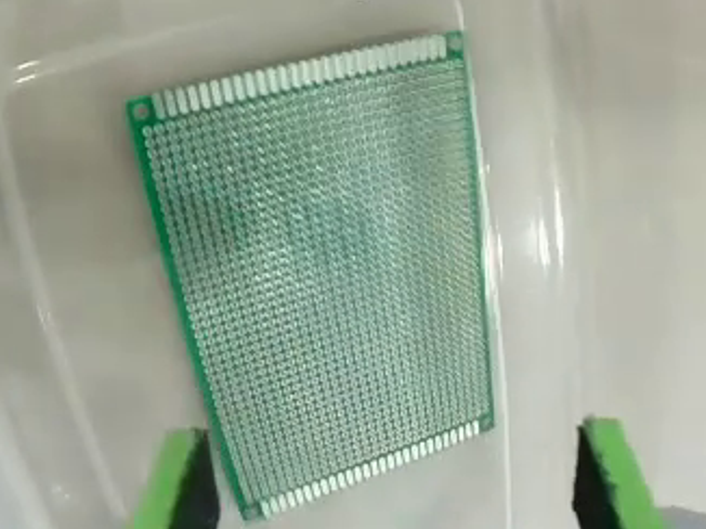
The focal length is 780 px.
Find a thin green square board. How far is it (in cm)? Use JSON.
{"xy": [315, 183], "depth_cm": 18.2}
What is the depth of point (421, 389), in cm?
21.5
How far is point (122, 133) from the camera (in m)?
0.160
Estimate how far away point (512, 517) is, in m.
0.252
